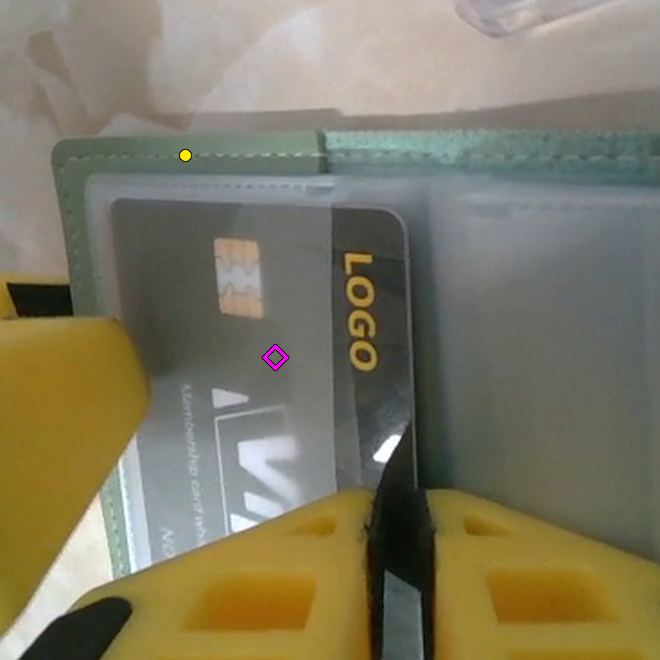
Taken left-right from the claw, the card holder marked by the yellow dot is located 3.1 centimeters left.
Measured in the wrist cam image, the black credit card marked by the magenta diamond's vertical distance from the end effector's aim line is 1.7 centimeters up.
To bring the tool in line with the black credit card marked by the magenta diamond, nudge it left.
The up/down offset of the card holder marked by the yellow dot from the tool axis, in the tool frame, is 4.1 centimeters up.
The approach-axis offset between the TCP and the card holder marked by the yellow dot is 2.9 centimeters.
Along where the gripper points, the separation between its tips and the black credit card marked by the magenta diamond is 1.3 centimeters.
